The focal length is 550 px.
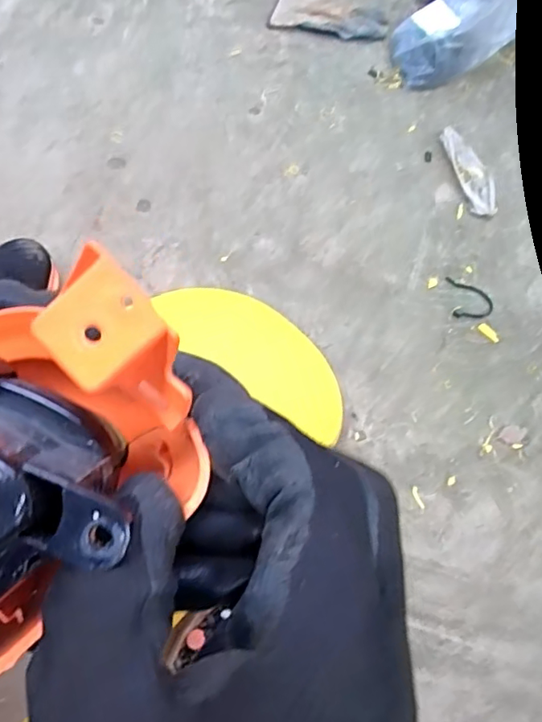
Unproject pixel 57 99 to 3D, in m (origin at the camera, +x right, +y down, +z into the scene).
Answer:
(-0.350, -0.430, 0.905)

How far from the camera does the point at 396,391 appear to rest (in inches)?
28.42

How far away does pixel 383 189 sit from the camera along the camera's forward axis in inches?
33.39

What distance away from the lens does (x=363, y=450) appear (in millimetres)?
689

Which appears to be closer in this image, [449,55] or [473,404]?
[473,404]

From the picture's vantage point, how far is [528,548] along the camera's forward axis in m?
0.654

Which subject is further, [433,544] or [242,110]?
[242,110]

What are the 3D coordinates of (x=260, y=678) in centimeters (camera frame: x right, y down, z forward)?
(-0.2, 5.8, 10.1)

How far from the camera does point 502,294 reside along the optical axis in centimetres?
78.4

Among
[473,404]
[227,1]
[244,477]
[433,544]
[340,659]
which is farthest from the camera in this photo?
[227,1]

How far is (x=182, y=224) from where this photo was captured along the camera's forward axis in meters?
0.816

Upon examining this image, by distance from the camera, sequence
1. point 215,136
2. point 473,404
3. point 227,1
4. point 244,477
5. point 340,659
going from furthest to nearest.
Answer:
point 227,1 > point 215,136 > point 473,404 > point 244,477 > point 340,659

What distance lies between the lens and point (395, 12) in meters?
0.990

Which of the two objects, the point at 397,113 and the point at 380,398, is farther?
the point at 397,113

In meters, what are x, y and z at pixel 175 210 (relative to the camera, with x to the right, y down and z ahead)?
(-0.142, -0.224, 0.819)

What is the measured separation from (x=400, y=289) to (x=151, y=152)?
443mm

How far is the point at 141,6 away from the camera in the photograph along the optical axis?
3.215 ft

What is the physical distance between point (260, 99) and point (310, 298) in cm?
36.3

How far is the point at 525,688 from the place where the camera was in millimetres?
593

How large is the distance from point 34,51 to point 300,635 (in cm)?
108.6

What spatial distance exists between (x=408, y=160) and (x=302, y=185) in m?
0.180

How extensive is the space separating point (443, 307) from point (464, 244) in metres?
0.115

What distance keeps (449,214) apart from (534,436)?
0.351 meters
